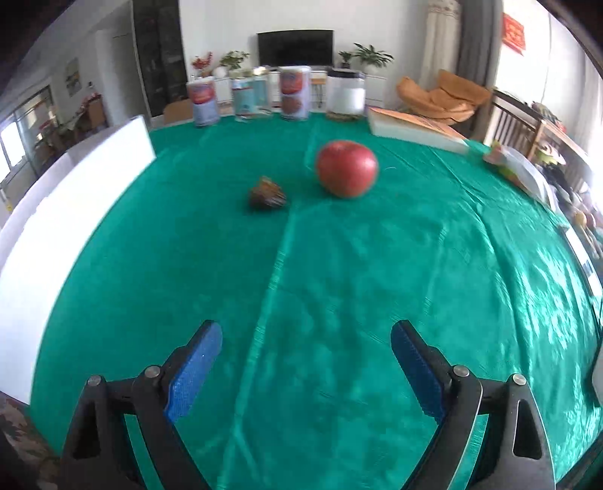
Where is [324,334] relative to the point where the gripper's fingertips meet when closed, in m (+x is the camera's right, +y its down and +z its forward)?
(0.013, 0.017, 0.029)

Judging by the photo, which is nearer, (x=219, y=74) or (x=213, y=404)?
(x=213, y=404)

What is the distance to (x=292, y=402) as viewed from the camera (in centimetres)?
12.9

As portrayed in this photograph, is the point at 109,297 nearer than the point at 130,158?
Yes

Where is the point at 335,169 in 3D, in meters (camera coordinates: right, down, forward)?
(0.031, -0.091, 0.222)

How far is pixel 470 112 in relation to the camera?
1138mm

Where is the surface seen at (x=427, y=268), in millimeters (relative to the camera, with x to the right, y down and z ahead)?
(112, 8, 192)

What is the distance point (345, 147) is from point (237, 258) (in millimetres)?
156

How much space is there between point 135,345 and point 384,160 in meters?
0.385

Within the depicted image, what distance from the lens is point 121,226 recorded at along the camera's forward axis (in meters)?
0.239

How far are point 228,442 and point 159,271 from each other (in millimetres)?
164

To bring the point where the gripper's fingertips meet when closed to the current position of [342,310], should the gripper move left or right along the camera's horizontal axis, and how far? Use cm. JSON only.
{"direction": "right", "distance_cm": 2.7}

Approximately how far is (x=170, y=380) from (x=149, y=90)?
3.777 m

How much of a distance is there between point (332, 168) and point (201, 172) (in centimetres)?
20.1

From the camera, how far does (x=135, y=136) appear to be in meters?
0.284

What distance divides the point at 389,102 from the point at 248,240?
2.826 metres

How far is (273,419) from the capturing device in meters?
0.121

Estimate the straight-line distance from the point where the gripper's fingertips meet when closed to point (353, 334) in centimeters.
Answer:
4.8

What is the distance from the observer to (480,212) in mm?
245

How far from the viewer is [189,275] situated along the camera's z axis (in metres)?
0.191

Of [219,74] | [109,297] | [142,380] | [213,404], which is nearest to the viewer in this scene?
[142,380]

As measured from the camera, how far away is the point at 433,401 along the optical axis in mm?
63

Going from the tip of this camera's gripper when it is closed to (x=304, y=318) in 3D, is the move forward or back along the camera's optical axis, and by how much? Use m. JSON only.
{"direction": "forward", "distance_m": 0.038}

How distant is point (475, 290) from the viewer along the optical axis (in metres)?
0.174

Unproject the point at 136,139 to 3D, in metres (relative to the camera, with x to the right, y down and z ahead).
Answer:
(-0.298, -0.213, 0.288)

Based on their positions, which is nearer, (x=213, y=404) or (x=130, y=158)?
(x=213, y=404)

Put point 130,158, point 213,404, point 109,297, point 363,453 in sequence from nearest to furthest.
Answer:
point 363,453 < point 213,404 < point 109,297 < point 130,158
